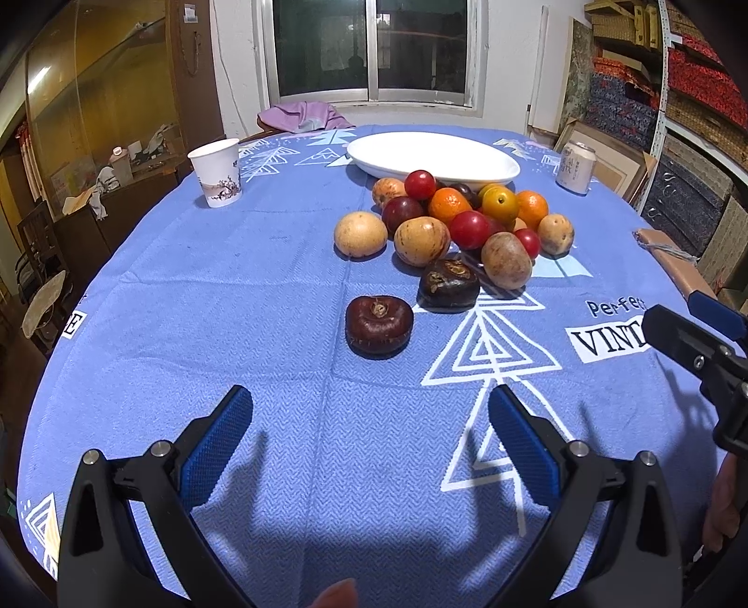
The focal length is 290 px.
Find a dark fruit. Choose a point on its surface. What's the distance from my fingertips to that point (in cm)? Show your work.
Where the fingertips would meet: at (369, 383), depth: about 13.1 cm
Dark fruit: at (377, 322), depth: about 16.8 cm
Forward = object depth - fingertip depth = 16.8 - 13.1 = 3.7 cm
Right of the fingertips: about 0.5 cm
Down from the fingertips: about -2.7 cm
Distance = sqrt(forward^2 + right^2 + down^2) = sqrt(3.7^2 + 0.5^2 + (-2.7)^2) = 4.6 cm
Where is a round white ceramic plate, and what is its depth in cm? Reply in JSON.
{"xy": [453, 159], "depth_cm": 42.8}
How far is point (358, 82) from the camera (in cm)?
119.7
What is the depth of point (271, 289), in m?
0.22
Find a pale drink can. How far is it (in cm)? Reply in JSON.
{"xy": [578, 157], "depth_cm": 33.8}
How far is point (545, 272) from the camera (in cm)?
23.1
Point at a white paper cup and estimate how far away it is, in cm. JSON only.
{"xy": [214, 161], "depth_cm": 29.0}
